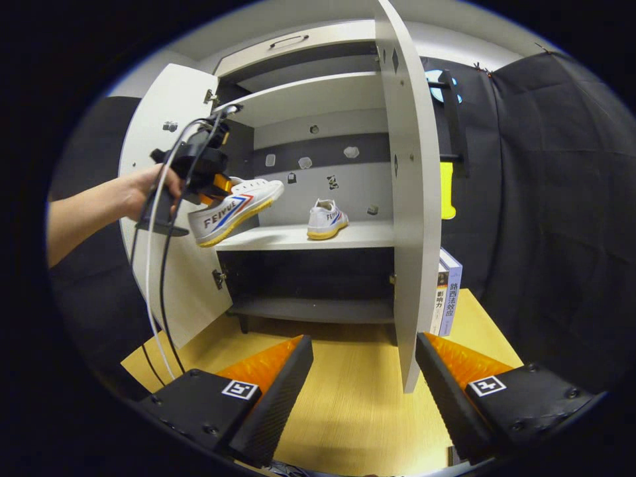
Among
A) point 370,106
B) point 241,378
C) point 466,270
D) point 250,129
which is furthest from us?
point 466,270

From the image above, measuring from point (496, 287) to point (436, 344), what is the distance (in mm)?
1064

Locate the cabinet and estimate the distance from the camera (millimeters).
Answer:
(307, 99), 490 millimeters

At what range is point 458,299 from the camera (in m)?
0.61

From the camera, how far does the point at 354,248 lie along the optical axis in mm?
717

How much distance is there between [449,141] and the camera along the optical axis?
69.6cm

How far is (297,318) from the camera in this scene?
0.49 metres

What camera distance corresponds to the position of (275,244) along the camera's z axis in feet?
1.52

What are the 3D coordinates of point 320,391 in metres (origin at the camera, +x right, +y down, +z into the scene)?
(-0.017, 0.384, 0.355)

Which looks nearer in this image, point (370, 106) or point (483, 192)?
point (370, 106)

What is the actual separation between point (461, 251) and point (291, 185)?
80.8 cm

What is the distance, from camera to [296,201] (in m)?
0.73

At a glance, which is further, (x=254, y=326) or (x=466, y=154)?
(x=254, y=326)

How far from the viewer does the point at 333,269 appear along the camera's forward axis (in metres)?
0.75

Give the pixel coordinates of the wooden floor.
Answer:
(352,410)

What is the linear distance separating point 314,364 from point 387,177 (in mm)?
652

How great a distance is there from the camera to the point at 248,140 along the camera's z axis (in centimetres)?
68.4

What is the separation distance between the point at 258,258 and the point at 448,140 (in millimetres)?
959

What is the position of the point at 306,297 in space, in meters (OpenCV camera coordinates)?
(-0.037, 0.187, 0.575)
